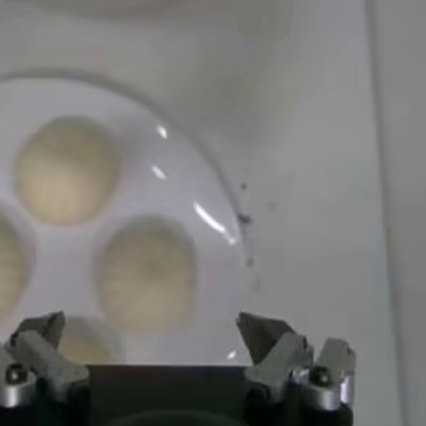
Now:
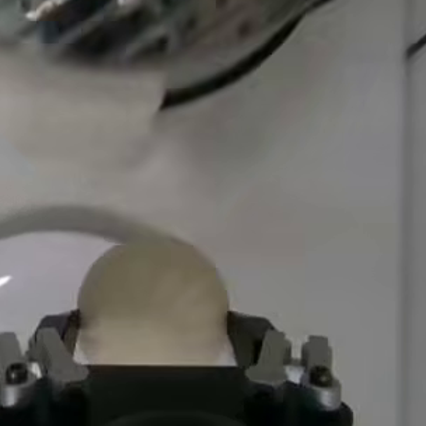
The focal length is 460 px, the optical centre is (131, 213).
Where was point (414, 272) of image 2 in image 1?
[401, 126]
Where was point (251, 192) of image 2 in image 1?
[244, 49]
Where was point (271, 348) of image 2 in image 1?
on the gripper
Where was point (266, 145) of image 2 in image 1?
[255, 4]
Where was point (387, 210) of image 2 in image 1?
[372, 69]
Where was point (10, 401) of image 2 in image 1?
on the gripper
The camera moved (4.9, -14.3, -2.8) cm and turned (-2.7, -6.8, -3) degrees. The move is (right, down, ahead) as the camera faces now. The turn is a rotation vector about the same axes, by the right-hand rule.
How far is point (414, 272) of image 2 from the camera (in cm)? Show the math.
In image 1: (401, 126)
Lens distortion: small
Without the rotation = (401, 126) rotated by (2.7, 6.8, 3) degrees = (489, 112)
Parallax in y = 112 - 272 = -160 px
Pixels from centre = 112 - 213 = -101 px
Depth = (focal length * move down - pixels from centre * move ahead) / parallax = (460 * (-14.3) - (-101) * (-2.8)) / (-160) = (-6578 - 282.8) / (-160) = -6860.8 / (-160) = 42.9 cm
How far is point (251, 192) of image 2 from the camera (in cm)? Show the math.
In image 1: (244, 49)
Lens distortion: small
Without the rotation = (244, 49) rotated by (2.7, 6.8, 3) degrees = (316, 25)
Parallax in y = 25 - 192 = -167 px
Pixels from centre = 25 - 213 = -188 px
Depth = (focal length * move down - pixels from centre * move ahead) / parallax = (460 * (-14.3) - (-188) * (-2.8)) / (-167) = (-6578 - 526.4) / (-167) = -7104.4 / (-167) = 42.5 cm
